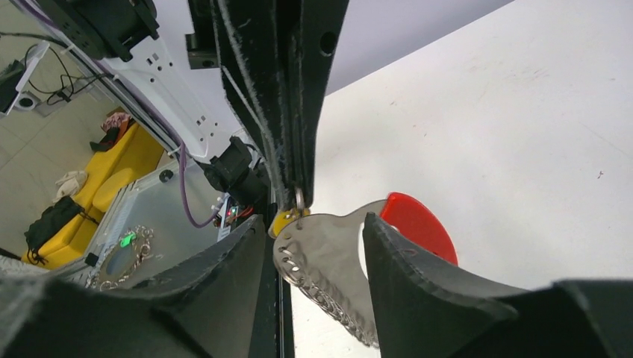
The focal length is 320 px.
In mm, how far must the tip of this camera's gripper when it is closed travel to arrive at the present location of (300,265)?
32

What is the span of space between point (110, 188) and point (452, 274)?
2.75 m

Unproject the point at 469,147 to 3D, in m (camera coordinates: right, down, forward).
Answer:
(0.230, -0.052, 0.485)

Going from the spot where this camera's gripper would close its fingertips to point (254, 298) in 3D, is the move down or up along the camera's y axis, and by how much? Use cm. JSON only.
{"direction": "down", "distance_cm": 2.6}

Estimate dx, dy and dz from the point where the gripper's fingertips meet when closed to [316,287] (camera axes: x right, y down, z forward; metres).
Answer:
(0.001, 0.038, 0.021)

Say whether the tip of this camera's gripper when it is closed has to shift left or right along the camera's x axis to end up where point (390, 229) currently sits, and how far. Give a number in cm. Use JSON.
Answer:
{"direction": "right", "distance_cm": 2.9}

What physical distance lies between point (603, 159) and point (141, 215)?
92.0 centimetres

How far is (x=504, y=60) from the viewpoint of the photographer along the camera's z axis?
1.900 feet

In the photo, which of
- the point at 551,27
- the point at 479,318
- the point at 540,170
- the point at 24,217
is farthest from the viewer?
the point at 24,217

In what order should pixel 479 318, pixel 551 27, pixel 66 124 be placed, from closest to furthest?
pixel 479 318, pixel 551 27, pixel 66 124

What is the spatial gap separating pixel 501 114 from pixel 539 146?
0.294 ft

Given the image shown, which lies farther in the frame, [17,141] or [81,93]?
[17,141]

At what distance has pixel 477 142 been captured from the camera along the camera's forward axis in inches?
19.03

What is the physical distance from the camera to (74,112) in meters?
2.91

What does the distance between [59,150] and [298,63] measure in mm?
3326

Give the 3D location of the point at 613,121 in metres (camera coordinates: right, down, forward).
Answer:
(0.377, -0.077, 0.406)

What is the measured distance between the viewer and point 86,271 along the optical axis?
76.0 cm

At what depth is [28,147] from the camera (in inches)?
96.82

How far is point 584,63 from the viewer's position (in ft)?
1.61

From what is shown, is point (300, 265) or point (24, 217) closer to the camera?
point (300, 265)

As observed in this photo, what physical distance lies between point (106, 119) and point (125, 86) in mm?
2978

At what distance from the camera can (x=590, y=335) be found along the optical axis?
3.0 centimetres

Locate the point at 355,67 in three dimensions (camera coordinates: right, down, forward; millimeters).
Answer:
(97, -285, 803)

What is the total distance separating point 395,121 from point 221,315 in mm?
572

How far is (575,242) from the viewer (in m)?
0.34

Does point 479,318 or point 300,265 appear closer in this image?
point 479,318

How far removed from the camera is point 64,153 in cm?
270.5
